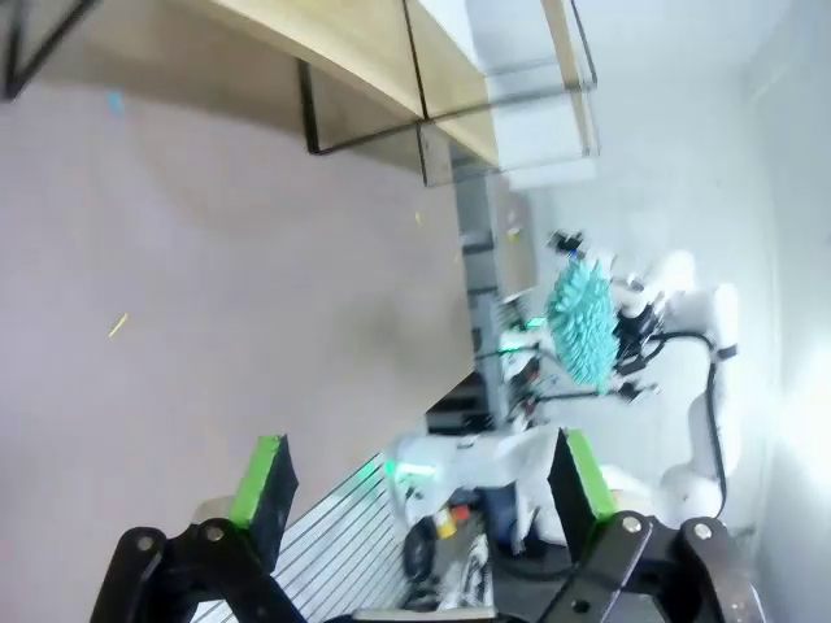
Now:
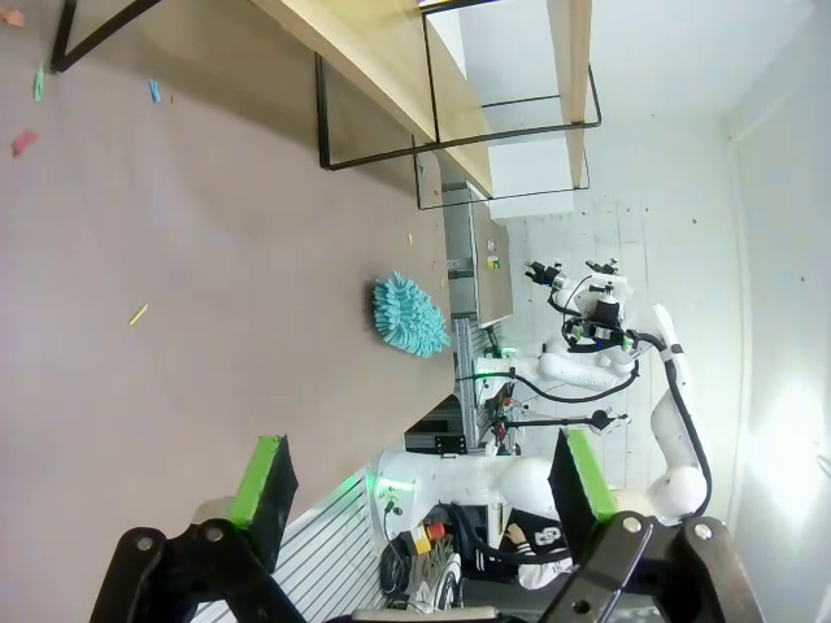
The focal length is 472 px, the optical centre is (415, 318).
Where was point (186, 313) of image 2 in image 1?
[166, 320]
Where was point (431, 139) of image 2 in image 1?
[418, 115]
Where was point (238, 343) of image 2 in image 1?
[226, 345]
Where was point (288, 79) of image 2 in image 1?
[267, 68]
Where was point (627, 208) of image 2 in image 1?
[648, 172]
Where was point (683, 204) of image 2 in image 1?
[704, 166]
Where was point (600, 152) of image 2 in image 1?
[617, 116]
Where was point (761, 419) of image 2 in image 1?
[792, 385]
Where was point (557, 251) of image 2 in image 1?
[580, 218]
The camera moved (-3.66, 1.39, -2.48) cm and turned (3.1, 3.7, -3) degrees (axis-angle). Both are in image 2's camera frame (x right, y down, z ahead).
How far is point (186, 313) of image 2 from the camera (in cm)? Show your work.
Same point in image 1: (166, 320)
Lens distortion: too large to triangulate
Depth ≈ 36.8 cm
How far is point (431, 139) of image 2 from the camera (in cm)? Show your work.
Same point in image 1: (418, 115)
Lens distortion: too large to triangulate
Depth ≈ 53.6 cm
